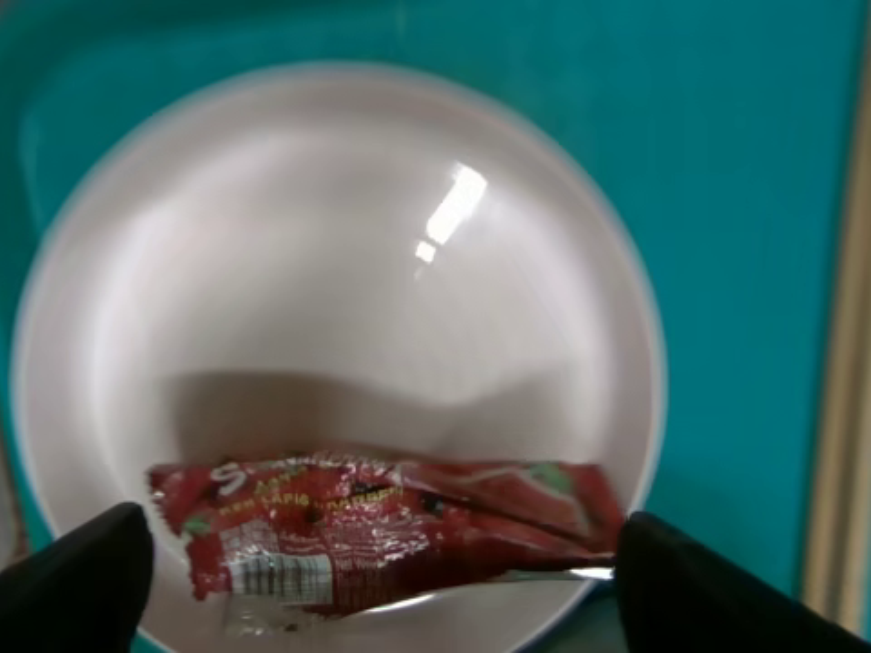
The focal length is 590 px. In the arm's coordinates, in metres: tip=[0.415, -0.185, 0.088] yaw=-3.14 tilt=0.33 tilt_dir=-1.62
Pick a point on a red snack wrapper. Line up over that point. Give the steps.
Red snack wrapper: pixel (331, 532)
Going straight down, the gripper lands at: (377, 399)
Offset right in the image ≈ -0.013 m
Offset up in the image ≈ -0.036 m
Image right, in the arm's axes = (cos(yaw), sin(yaw)) = (cos(-3.14), sin(-3.14)) = (-1.000, -0.002)
Image up, in the arm's axes = (-sin(yaw), cos(yaw)) = (0.002, -1.000)
Move = offset right · image right + offset up · image up = -0.013 · (-1.000, -0.002) + (-0.036) · (0.002, -1.000) = (0.013, 0.036) m
New position = tip + move = (0.415, -0.185) + (0.013, 0.036) = (0.428, -0.149) m
Distance to move = √(0.013² + 0.036²) = 0.038 m
Lined up already (within 0.02 m)? 0.038 ≥ 0.02, so no
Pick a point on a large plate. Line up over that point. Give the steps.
Large plate: pixel (338, 269)
Going straight down, the gripper lands at: (377, 399)
Offset right in the image ≈ -0.012 m
Offset up in the image ≈ 0.041 m
Image right, in the arm's axes = (cos(yaw), sin(yaw)) = (cos(-3.14), sin(-3.14)) = (-1.000, -0.002)
Image up, in the arm's axes = (-sin(yaw), cos(yaw)) = (0.002, -1.000)
Move = offset right · image right + offset up · image up = -0.012 · (-1.000, -0.002) + 0.041 · (0.002, -1.000) = (0.012, -0.041) m
New position = tip + move = (0.415, -0.185) + (0.012, -0.041) = (0.427, -0.226) m
Distance to move = √(0.012² + (-0.041)²) = 0.043 m
Lined up already (within 0.02 m)? 0.043 ≥ 0.02, so no
